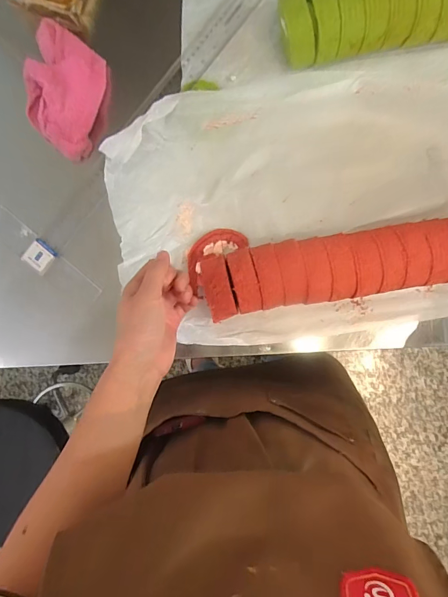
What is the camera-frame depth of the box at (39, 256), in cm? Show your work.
Edges: (28, 246), (51, 264)
Physical size parallel to the image plane ≈ 4.1 cm
Size in the image = sqrt((51 - 28)^2 + (264 - 246)^2) = 29 px
Focal length ≈ 370 px
Distance from the camera = focal length * physical size / size in the image = 370 * 4.1 / 29 = 52.3 cm
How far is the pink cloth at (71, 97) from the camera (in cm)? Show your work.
Edges: (64, 27), (65, 157)
Physical size parallel to the image plane ≈ 17.6 cm
Size in the image = sqrt((65 - 64)^2 + (157 - 27)^2) = 130 px
Distance from the camera = focal length * physical size / size in the image = 370 * 17.6 / 130 = 50.1 cm
